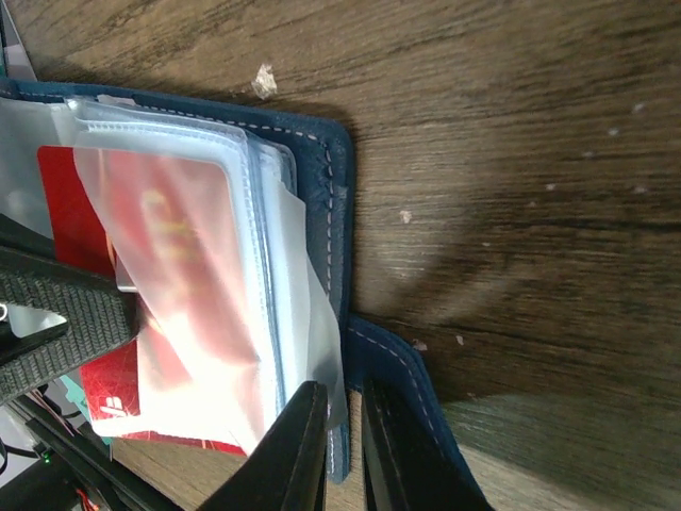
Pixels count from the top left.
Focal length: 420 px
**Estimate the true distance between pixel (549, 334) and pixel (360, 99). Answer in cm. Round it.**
5

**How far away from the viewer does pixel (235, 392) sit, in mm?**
105

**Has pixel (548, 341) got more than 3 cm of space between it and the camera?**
yep

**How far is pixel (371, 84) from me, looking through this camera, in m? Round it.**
0.06

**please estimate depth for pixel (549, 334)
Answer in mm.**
65

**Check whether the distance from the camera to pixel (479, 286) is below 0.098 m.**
yep

